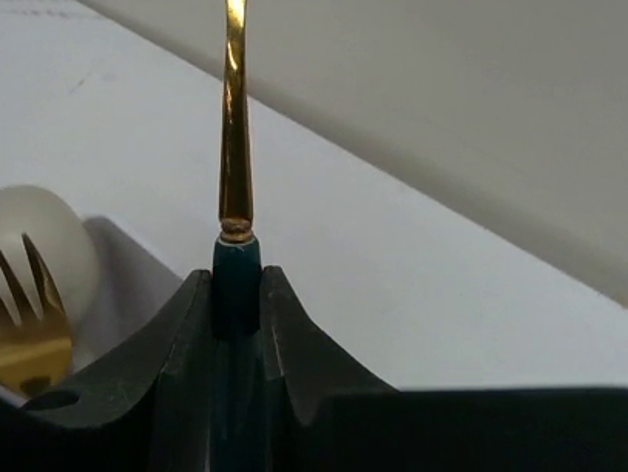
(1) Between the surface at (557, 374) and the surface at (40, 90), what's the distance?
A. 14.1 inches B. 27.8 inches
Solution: A.
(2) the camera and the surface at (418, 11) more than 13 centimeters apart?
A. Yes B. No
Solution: A.
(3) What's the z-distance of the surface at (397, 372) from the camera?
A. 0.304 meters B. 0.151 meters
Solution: A.
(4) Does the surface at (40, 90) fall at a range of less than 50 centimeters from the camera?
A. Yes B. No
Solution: A.
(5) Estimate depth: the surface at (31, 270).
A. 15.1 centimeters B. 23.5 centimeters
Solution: A.
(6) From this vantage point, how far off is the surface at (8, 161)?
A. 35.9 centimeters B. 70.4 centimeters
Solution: A.
